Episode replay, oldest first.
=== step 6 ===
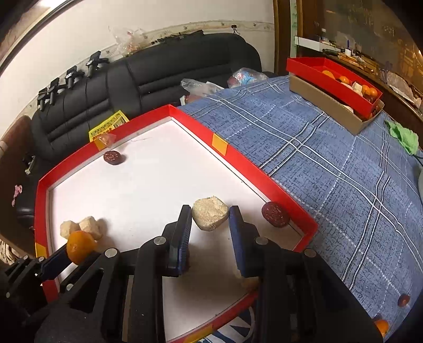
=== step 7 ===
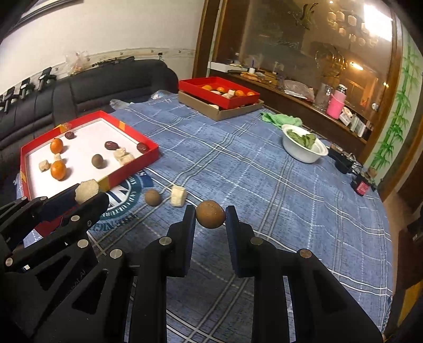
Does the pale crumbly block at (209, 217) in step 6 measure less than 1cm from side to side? No.
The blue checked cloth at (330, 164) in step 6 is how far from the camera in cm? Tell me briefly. About 17.9cm.
